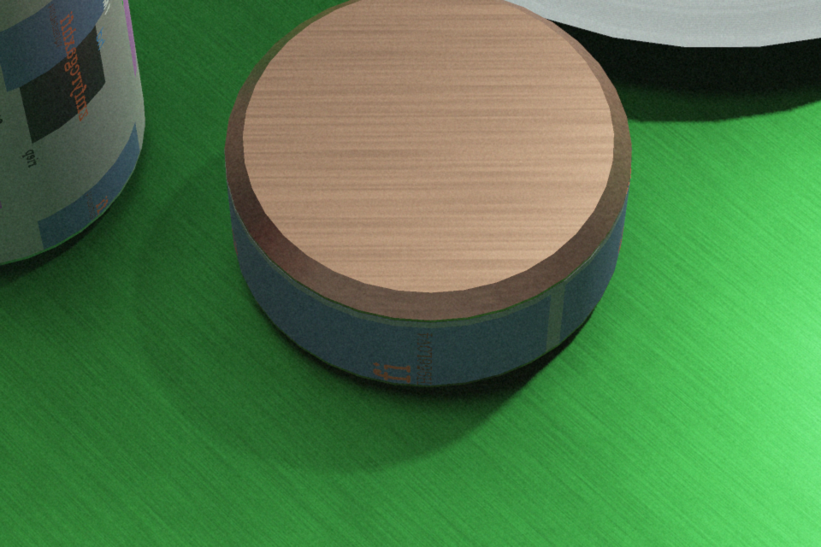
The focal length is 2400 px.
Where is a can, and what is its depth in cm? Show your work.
Location: (428, 187)
Endpoints: (228, 193), (628, 193)
Size in the image = 628 - 228 = 400 px
Physical size ~ 8.2 cm
Distance from the camera = focal length * physical size / size in the image = 2400 * 8.2 / 400 = 49.2 cm
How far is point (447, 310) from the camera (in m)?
0.478
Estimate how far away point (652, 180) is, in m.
0.534
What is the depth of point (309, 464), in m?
0.496
